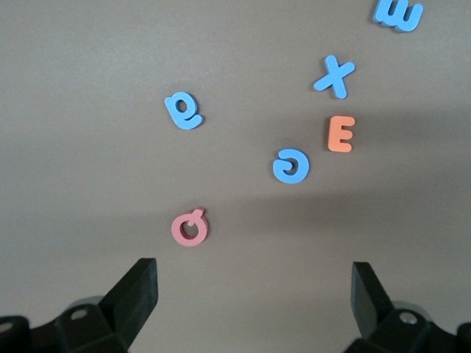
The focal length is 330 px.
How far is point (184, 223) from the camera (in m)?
0.312
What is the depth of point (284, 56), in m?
0.288
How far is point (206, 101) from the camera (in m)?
0.294
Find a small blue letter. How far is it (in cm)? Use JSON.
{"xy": [282, 164], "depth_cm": 29.8}
